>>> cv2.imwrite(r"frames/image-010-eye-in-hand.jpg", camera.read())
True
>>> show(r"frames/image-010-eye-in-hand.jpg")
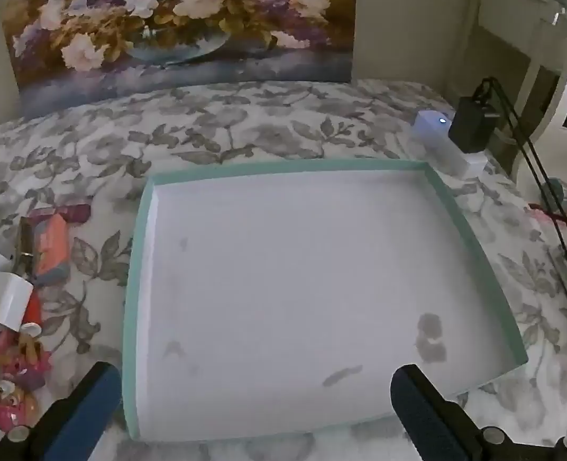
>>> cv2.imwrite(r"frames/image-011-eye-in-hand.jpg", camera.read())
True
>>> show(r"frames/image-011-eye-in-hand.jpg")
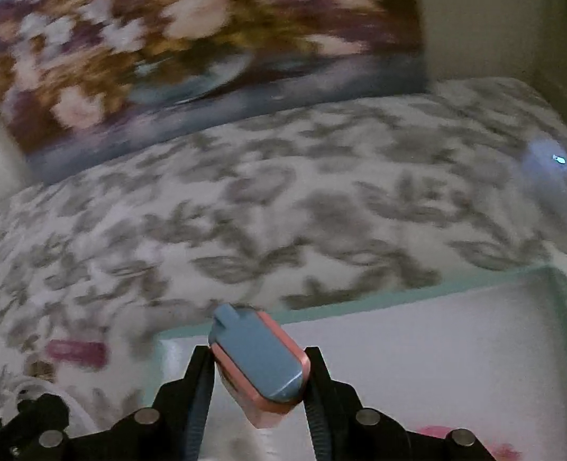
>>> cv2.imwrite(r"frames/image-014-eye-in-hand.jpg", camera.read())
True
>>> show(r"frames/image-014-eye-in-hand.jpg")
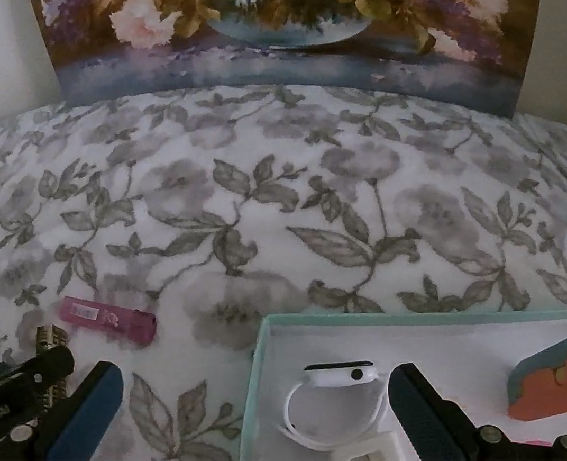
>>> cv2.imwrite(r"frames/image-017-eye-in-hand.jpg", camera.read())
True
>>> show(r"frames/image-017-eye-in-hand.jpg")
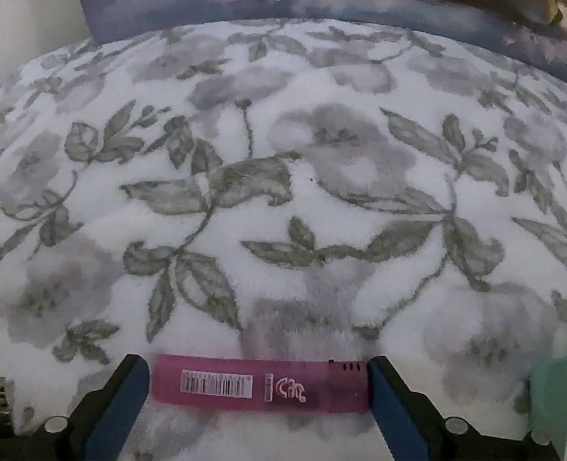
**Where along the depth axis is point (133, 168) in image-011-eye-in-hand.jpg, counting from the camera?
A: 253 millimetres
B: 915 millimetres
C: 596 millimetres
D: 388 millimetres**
D

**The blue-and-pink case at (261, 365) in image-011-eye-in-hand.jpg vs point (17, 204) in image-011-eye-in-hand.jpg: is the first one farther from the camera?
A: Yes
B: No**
B

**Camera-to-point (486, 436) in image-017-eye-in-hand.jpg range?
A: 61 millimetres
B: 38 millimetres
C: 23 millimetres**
A

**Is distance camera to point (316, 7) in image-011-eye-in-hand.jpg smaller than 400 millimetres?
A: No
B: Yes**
B

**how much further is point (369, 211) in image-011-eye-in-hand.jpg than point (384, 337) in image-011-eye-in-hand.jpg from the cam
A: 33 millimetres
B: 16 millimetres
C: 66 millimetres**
C

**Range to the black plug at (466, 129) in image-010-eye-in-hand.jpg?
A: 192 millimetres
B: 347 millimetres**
B

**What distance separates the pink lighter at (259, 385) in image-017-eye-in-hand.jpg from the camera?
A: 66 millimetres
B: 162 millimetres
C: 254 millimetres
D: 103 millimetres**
D

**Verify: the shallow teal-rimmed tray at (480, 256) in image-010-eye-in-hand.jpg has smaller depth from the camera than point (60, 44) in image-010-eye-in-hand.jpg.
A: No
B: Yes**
B

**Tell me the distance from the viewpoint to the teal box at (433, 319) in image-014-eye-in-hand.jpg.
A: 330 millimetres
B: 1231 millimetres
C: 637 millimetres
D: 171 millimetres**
D

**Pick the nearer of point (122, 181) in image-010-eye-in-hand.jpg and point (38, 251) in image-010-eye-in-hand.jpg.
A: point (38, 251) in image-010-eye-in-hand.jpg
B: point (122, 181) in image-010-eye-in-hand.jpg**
A

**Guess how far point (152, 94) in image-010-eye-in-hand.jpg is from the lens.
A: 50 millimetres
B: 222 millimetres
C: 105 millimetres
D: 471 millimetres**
D

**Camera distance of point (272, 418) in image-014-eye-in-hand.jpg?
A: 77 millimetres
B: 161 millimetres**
B

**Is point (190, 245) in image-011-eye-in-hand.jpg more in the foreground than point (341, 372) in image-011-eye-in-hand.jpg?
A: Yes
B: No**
B

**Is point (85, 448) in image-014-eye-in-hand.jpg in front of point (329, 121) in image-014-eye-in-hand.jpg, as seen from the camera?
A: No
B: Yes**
B

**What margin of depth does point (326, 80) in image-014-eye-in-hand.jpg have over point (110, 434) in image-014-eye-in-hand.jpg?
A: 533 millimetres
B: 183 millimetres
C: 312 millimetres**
B

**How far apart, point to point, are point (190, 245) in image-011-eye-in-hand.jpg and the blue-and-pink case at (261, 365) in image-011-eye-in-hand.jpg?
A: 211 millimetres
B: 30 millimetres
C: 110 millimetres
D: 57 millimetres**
A

